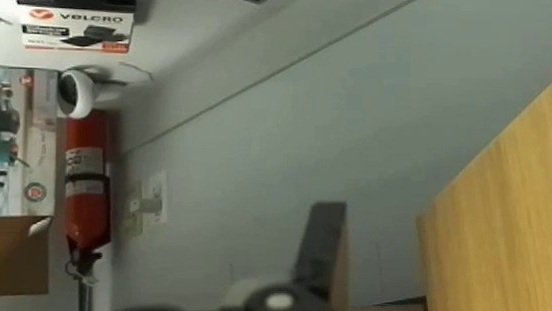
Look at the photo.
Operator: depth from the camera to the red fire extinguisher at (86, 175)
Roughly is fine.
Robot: About 172 centimetres
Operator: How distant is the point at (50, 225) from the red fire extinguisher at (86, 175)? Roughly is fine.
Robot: About 21 centimetres
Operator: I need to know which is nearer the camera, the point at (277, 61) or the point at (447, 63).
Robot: The point at (447, 63)
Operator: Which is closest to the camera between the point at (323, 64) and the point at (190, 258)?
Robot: The point at (323, 64)
